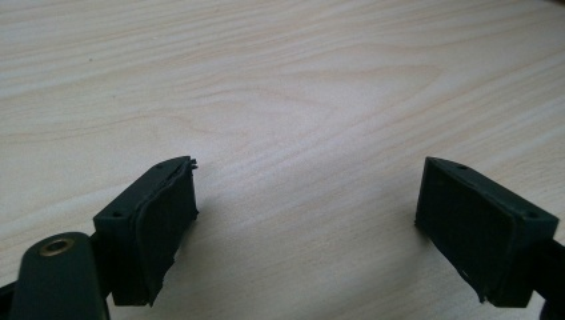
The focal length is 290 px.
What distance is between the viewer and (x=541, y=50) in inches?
5.64

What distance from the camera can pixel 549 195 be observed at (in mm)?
107

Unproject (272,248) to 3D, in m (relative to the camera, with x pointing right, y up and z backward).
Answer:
(-0.003, -0.030, -0.098)

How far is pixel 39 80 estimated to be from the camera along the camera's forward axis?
0.438ft

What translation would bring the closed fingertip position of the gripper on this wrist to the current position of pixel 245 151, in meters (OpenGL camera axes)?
(-0.024, 0.011, -0.002)

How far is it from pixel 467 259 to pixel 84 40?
0.186m

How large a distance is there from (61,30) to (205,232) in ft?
0.452

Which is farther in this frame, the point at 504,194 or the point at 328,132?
the point at 328,132

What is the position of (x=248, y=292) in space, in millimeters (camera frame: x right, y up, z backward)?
(-11, -42, -92)

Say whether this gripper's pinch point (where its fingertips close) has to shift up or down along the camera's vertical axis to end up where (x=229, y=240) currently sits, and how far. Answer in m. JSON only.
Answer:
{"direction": "down", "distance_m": 0.020}

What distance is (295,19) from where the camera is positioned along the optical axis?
0.504 feet

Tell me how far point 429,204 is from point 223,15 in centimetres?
13.7

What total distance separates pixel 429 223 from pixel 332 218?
1.23 inches

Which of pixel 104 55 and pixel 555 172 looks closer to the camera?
pixel 555 172

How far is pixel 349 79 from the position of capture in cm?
13.4

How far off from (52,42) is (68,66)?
0.071 ft

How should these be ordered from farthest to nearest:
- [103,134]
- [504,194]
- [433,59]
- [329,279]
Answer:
[433,59]
[103,134]
[329,279]
[504,194]

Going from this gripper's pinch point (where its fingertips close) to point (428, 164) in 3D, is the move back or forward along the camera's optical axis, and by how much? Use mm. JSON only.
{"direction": "back", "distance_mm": 31}

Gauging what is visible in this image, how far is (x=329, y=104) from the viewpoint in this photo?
0.127 m

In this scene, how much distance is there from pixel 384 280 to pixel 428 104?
7.8cm

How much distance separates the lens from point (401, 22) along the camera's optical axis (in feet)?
0.502

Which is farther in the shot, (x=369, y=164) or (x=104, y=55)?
(x=104, y=55)

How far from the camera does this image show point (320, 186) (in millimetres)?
109

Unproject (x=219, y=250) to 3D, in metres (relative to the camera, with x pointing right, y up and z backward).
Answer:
(-0.022, -0.030, -0.098)

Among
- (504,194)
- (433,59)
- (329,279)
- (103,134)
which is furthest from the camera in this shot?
(433,59)

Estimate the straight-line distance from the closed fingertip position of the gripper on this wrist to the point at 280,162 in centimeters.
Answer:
1.2

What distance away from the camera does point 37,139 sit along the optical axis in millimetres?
118
